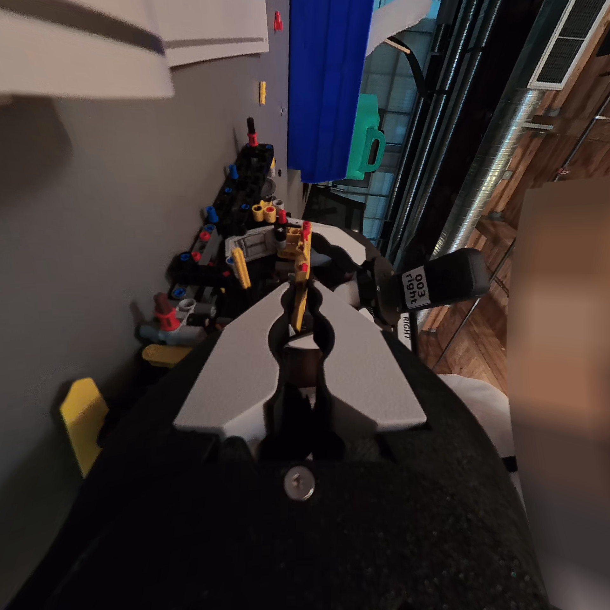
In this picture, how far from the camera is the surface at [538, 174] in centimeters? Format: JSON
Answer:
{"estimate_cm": 324.9}
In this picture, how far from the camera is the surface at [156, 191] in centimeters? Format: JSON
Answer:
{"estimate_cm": 11.1}
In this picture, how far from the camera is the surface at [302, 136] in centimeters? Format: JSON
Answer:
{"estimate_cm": 40.8}
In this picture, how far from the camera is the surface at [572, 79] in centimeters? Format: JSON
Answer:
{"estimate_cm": 289.2}
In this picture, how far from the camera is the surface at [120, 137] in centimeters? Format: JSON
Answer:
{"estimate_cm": 8.9}
